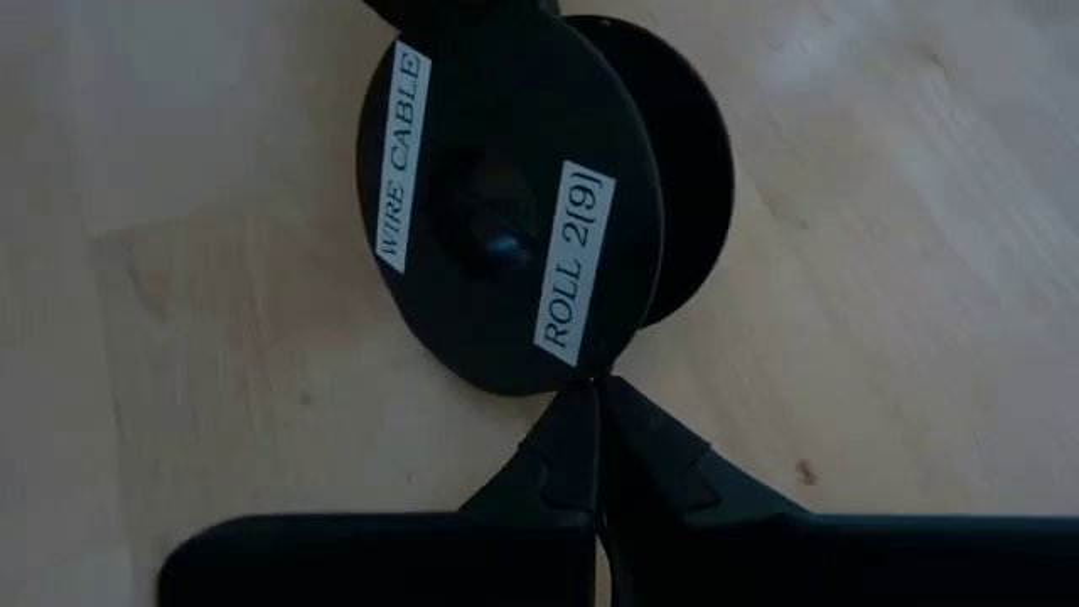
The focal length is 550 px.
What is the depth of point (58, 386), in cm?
12.4
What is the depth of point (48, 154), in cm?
14.5
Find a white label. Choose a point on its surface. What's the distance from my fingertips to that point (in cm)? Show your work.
Where the fingertips would meet: pixel (598, 398), depth: about 10.9 cm
White label: pixel (585, 191), depth: about 10.3 cm
Forward = object depth - fingertip depth = 10.3 - 10.9 = -0.6 cm
Right of the fingertips: about -0.3 cm
Down from the fingertips: about -4.0 cm
Distance = sqrt(forward^2 + right^2 + down^2) = sqrt((-0.6)^2 + (-0.3)^2 + (-4.0)^2) = 4.1 cm
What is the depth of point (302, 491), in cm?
12.0
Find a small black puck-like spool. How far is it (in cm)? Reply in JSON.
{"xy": [570, 112], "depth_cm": 9.9}
